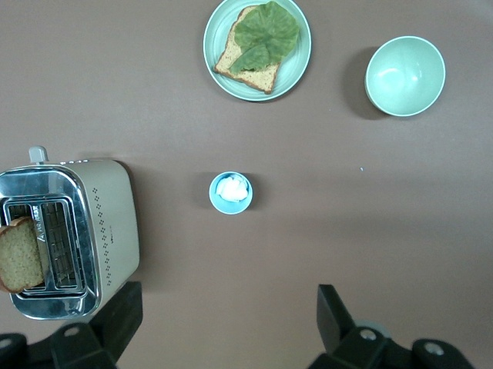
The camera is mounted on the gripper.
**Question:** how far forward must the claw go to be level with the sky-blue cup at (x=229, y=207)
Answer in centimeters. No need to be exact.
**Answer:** 40cm in the pointing direction.

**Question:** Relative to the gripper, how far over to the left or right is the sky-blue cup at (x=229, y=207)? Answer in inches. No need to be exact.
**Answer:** I'd say 1in to the left.

